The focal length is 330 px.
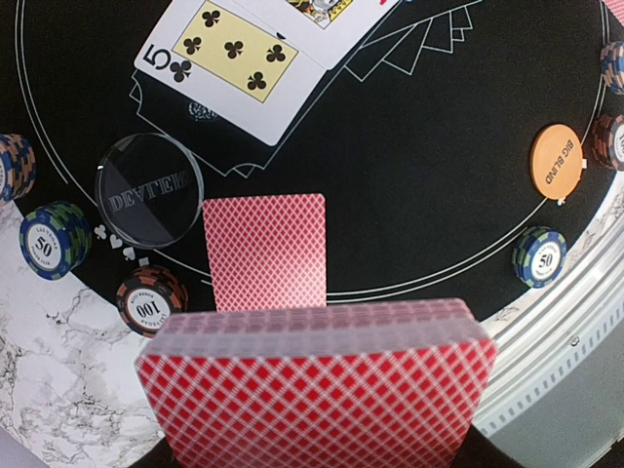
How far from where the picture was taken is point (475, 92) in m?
0.153

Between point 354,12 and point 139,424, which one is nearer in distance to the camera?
point 354,12

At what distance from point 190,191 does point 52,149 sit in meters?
0.095

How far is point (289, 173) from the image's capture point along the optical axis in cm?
16.1

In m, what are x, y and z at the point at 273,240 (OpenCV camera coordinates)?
(-0.023, 0.000, 0.171)

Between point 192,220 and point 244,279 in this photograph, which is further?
point 244,279

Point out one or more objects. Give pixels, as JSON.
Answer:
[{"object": "clear dealer button", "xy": [149, 190]}]

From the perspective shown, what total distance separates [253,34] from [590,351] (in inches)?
15.35

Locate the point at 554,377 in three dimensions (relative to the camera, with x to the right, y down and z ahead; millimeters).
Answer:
(231, 134, 246)

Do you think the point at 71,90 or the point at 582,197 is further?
the point at 582,197

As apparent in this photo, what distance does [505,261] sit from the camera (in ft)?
0.622

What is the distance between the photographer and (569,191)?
0.570ft

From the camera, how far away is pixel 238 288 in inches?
7.01

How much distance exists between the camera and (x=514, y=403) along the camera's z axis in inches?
9.79

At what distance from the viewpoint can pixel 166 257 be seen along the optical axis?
6.67 inches

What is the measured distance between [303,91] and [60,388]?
0.957 feet

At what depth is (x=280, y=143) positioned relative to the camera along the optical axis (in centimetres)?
15.6

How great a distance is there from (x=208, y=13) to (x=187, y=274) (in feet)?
0.457
